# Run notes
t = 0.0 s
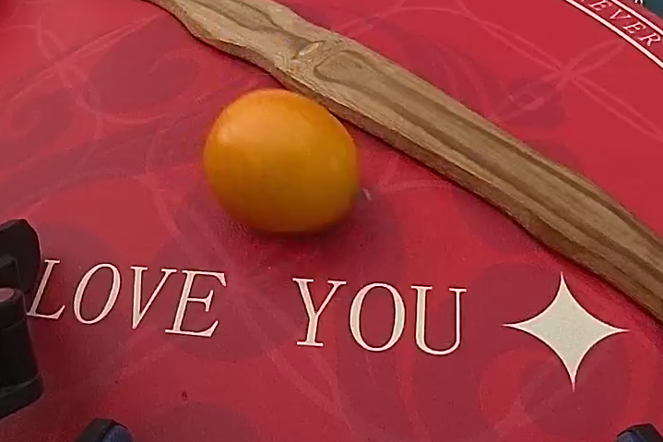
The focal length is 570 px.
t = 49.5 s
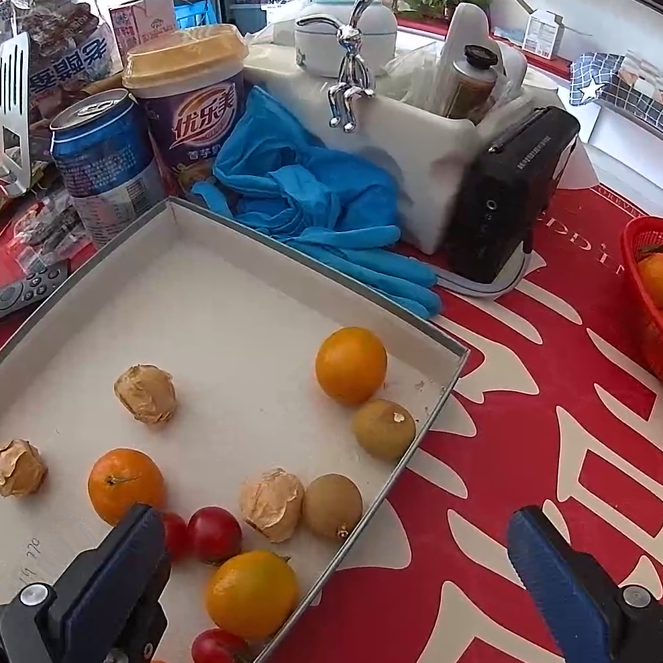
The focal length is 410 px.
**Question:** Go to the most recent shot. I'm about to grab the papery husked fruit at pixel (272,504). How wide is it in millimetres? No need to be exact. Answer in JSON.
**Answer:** {"answer_mm": 27}

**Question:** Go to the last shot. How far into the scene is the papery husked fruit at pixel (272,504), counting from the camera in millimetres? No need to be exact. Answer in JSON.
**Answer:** {"answer_mm": 162}

